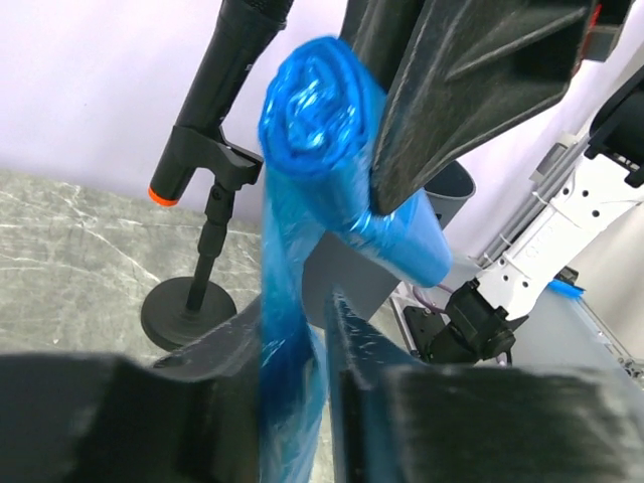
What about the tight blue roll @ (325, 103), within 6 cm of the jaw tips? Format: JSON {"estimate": false}
